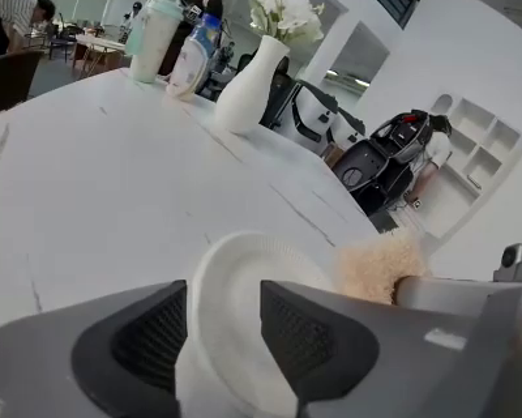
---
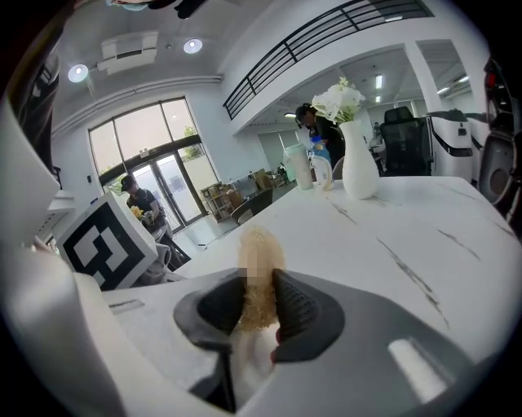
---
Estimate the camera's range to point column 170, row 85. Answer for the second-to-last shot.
I'd estimate 357 millimeters.
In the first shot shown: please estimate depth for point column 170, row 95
Looks like 367 millimeters.
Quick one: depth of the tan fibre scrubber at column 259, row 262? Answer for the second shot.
About 96 millimeters from the camera.
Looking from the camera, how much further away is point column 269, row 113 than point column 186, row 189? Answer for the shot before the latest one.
It's 1604 millimeters deeper.
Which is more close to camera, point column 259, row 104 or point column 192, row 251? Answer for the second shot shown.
Going with point column 192, row 251.
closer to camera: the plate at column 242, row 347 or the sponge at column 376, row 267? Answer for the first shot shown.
Going with the plate.
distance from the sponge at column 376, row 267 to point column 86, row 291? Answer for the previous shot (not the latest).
Looks like 191 millimeters.
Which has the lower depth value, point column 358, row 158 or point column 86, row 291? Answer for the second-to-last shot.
It looks like point column 86, row 291 is nearer.
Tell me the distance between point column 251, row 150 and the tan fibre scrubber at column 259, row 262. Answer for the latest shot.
approx 4982 millimeters
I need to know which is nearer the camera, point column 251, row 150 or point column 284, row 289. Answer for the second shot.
That would be point column 284, row 289.
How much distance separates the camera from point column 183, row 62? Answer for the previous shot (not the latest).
325 millimeters.
